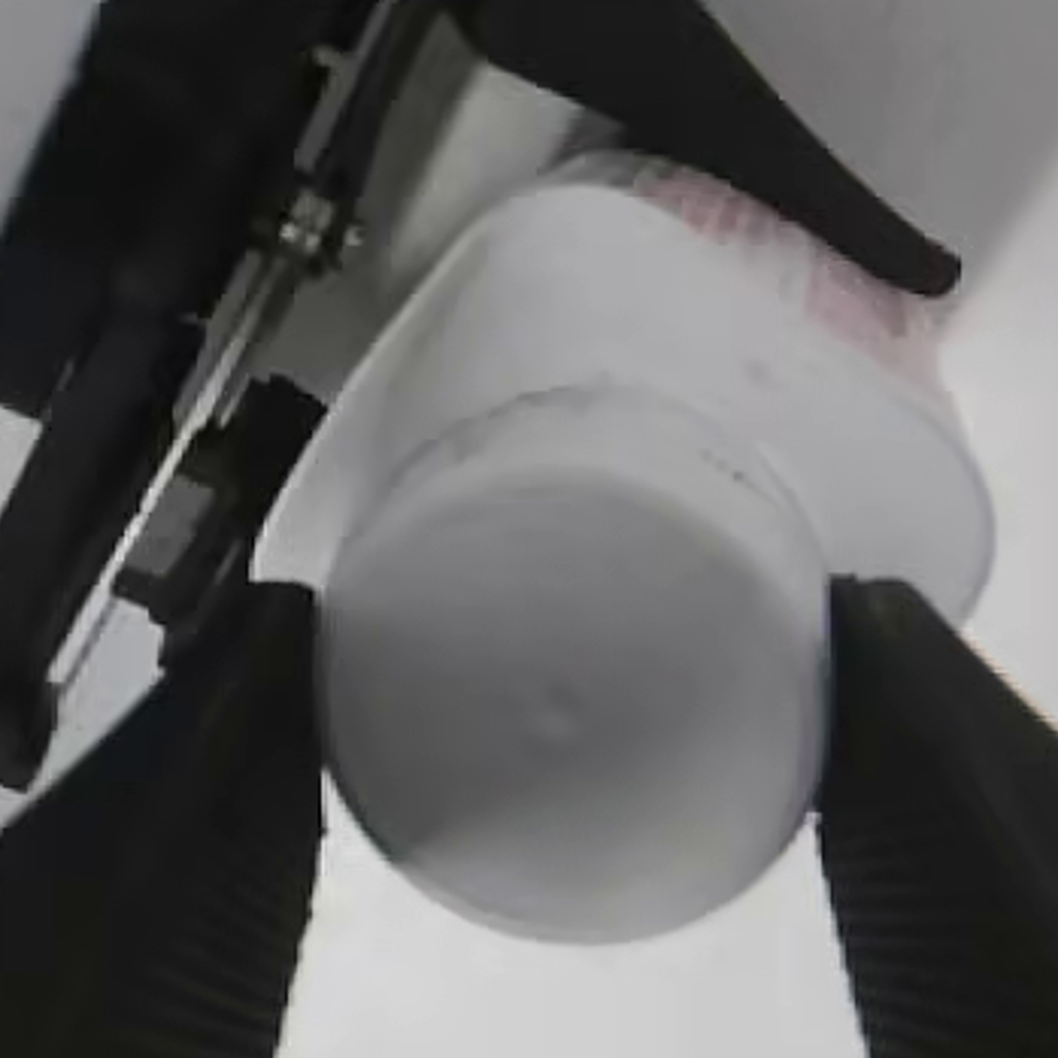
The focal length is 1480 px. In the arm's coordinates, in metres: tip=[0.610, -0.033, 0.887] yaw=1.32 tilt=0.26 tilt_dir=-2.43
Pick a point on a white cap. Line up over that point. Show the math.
White cap: at (562, 698)
Spot straight below the gripper: (579, 696)
Offset right in the picture ≈ 0.001 m
Offset up in the picture ≈ 0.007 m
Picture right, in the arm's axes = (cos(yaw), sin(yaw)) = (cos(1.32), sin(1.32)) = (0.248, 0.969)
Picture up, in the arm's axes = (-sin(yaw), cos(yaw)) = (-0.969, 0.248)
Move = offset right × picture right + offset up × picture up = 0.001 × (0.248, 0.969) + 0.007 × (-0.969, 0.248) = (-0.007, 0.003) m
New position = tip + move = (0.610, -0.033) + (-0.007, 0.003) = (0.603, -0.030) m
Length of the move = √((-0.007)² + 0.003²) = 0.008 m
Lined up before moving (within 0.02 m)? 0.008 < 0.02, so yes
